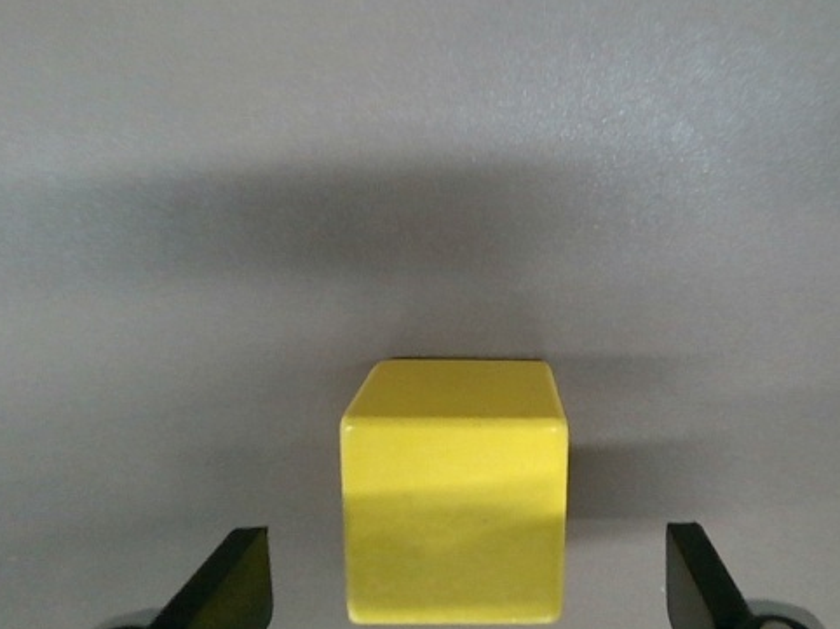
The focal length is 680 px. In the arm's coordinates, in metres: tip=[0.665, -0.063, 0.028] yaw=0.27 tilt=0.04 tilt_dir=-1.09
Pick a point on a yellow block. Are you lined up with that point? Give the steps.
Yellow block: pixel (452, 441)
Where the gripper would land: (468, 537)
Offset right in the image ≈ -0.002 m
Offset up in the image ≈ 0.029 m
Image right, in the arm's axes = (cos(yaw), sin(yaw)) = (cos(0.27), sin(0.27)) = (0.964, 0.267)
Image up, in the arm's axes = (-sin(yaw), cos(yaw)) = (-0.267, 0.964)
Move = offset right × image right + offset up × image up = -0.002 × (0.964, 0.267) + 0.029 × (-0.267, 0.964) = (-0.010, 0.027) m
New position = tip + move = (0.665, -0.063) + (-0.010, 0.027) = (0.655, -0.036) m
Distance to move = √((-0.010)² + 0.027²) = 0.029 m
Lined up (within 0.02 m)? 0.029 ≥ 0.02, so no
